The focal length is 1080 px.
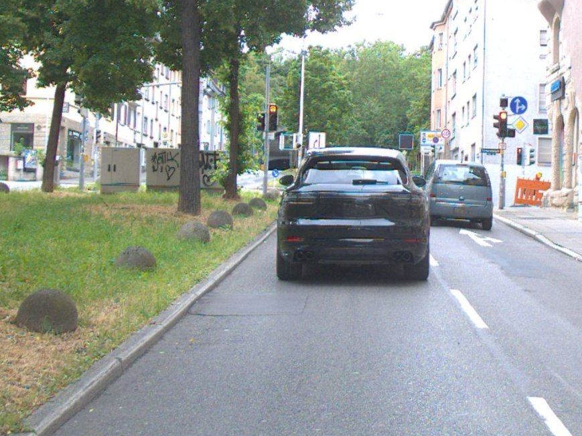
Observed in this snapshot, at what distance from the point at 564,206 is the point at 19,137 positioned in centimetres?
4972

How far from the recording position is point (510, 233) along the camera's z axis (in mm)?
25473

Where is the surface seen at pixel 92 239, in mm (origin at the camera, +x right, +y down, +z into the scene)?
(-2761, 276, 15525)

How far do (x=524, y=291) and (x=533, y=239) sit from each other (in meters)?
10.5

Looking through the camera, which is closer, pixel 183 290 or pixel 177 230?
pixel 183 290

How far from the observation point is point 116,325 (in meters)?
9.27

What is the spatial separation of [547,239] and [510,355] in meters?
15.0

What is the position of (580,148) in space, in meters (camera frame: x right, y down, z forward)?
(8.66, -1.99, 31.70)

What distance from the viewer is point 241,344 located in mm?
9272

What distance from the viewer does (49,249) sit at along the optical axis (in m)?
13.5

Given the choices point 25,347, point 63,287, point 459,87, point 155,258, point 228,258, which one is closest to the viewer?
point 25,347

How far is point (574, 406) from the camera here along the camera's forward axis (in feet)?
22.5

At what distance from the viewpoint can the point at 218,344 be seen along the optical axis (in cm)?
928

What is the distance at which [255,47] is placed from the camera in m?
27.8

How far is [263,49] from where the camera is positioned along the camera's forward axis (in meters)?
27.7

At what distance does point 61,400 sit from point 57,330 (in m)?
2.31

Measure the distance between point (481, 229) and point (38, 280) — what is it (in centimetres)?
1634

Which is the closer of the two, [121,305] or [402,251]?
[121,305]

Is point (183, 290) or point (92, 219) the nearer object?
point (183, 290)

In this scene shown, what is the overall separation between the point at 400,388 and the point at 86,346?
258 cm

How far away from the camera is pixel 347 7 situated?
29.1 m

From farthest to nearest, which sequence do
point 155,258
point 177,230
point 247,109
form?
point 247,109 → point 177,230 → point 155,258

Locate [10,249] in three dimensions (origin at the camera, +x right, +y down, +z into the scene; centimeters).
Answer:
(-315, 33, 1265)
